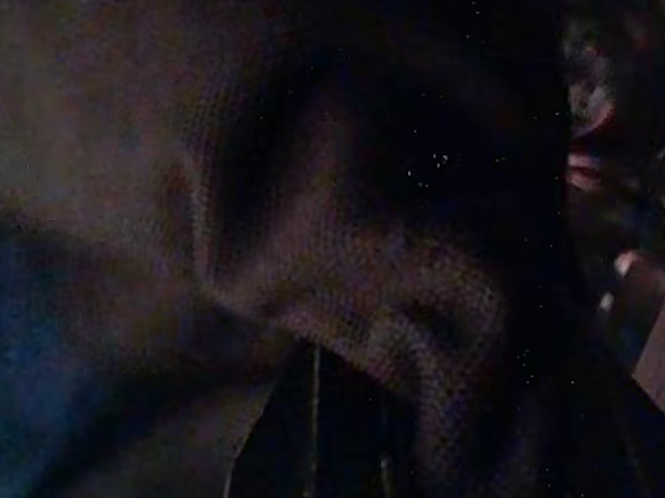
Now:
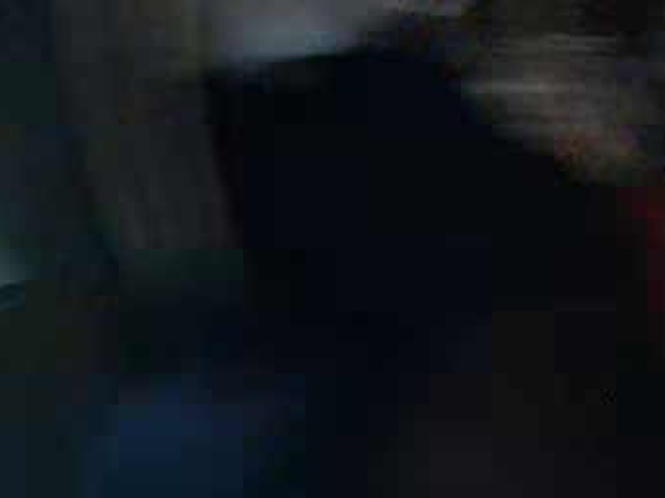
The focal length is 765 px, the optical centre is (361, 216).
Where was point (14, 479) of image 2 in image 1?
on the gripper
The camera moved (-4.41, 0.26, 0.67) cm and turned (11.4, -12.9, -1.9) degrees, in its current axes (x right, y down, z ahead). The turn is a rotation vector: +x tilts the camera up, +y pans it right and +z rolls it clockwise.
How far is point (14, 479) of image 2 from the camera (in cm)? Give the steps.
Same point in image 1: it moves with the camera, so can't triangulate
Estimated depth ≈ 8.3 cm
